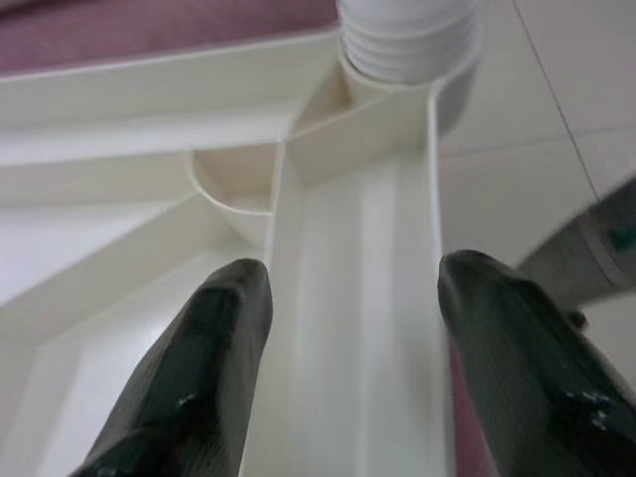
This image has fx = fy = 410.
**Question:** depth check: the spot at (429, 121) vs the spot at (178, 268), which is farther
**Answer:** the spot at (178, 268)

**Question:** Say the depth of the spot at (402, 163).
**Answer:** around 7.2 inches

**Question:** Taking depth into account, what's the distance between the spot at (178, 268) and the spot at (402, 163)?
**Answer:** around 4.5 inches

